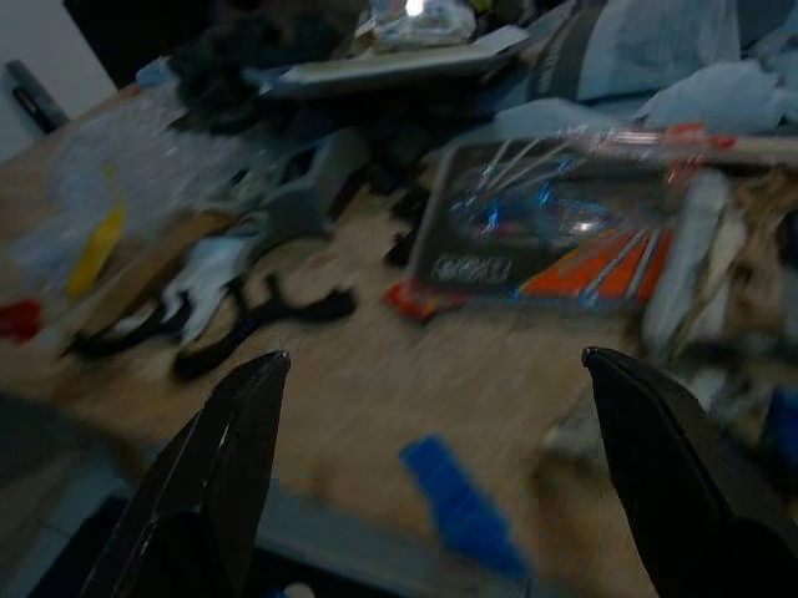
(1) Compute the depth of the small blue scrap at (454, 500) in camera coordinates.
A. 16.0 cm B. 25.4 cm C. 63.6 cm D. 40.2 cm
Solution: A
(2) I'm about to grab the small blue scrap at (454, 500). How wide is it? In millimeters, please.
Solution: 19 mm
